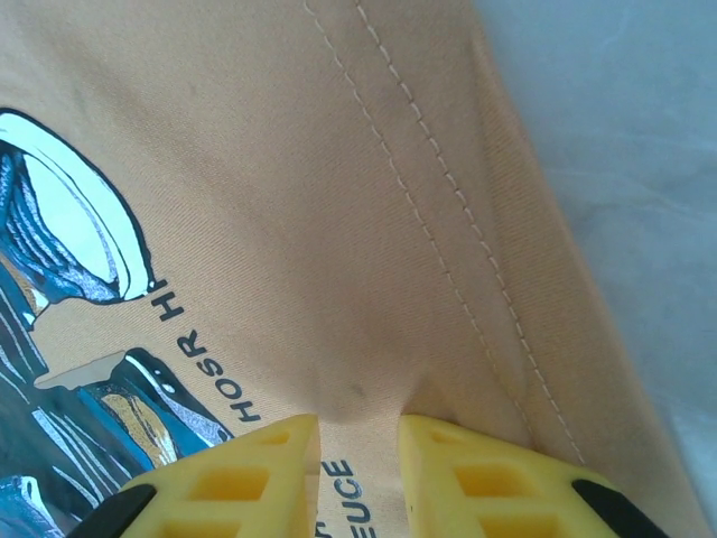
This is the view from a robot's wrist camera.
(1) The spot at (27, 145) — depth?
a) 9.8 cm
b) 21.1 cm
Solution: a
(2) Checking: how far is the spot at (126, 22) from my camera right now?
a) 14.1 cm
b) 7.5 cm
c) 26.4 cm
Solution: b
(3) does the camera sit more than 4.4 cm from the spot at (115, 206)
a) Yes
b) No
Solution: a
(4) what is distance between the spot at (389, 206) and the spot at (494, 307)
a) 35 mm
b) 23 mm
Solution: b
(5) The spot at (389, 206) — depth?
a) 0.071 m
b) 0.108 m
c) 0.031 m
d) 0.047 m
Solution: a
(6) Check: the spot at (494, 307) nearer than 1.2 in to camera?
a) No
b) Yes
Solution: a
